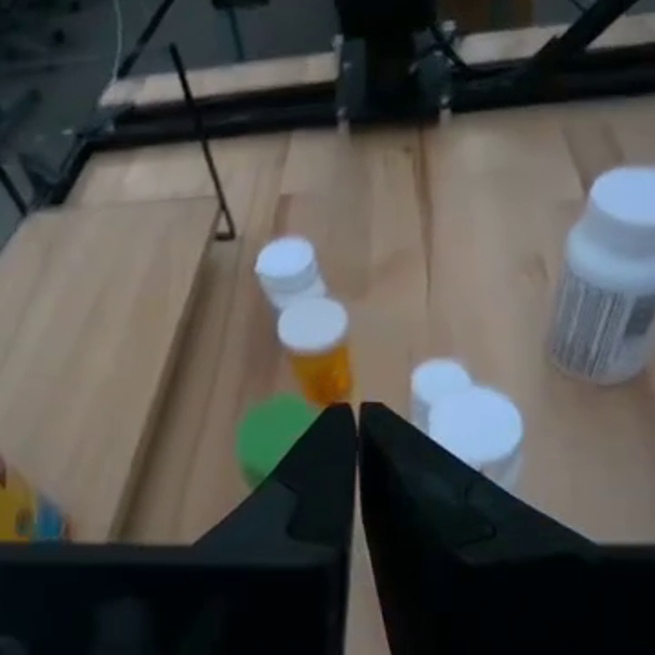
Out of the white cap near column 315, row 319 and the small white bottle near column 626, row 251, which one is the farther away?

white cap

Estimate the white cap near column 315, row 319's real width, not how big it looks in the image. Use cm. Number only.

4.6

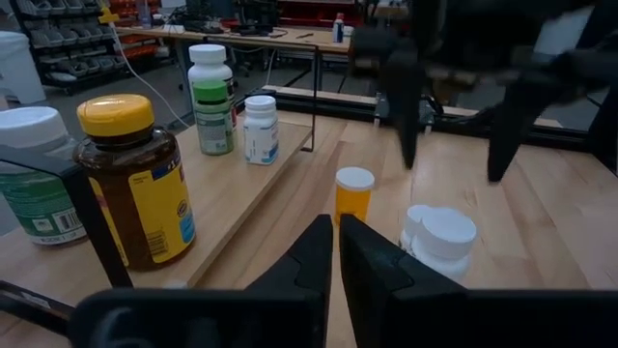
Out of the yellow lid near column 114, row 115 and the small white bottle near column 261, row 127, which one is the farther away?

small white bottle

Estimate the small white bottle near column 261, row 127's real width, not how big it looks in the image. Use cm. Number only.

4.4

